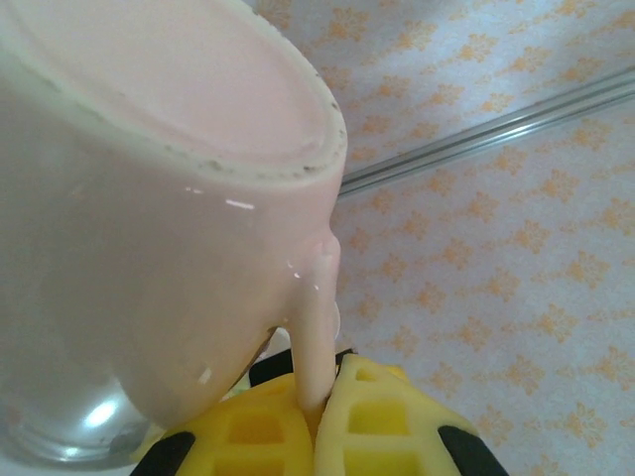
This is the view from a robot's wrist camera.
In the depth comparison of the pale pink mug located at (148, 219) and pixel (373, 140), the closer one is the pale pink mug located at (148, 219).
The camera sees pixel (607, 398) at a depth of twenty-one inches.
Pixel (528, 284) appears at a camera distance of twenty-five inches.
Subtracting the depth of pixel (621, 344) from that of pixel (491, 274) gives five inches.
